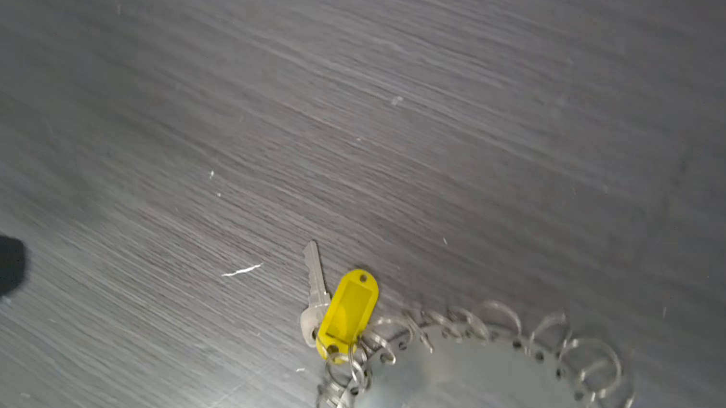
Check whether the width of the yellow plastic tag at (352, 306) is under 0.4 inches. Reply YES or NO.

NO

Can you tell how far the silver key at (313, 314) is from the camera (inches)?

7 inches

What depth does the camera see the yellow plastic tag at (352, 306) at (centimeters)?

17 centimeters

